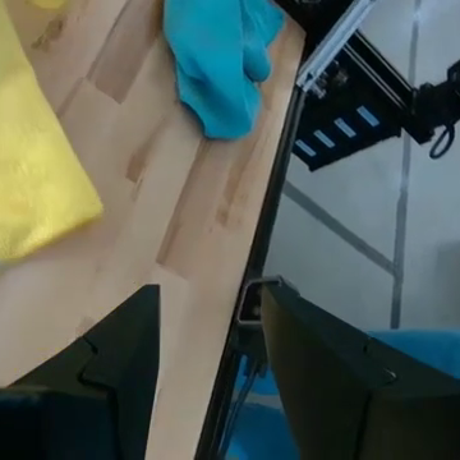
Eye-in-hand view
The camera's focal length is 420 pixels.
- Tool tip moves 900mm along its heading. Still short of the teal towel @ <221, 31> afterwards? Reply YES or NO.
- NO
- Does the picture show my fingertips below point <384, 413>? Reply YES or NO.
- NO
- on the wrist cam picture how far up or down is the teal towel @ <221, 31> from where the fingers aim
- 106mm up
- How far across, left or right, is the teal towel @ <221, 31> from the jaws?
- 30mm right
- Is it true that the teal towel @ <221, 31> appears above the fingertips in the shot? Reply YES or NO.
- YES
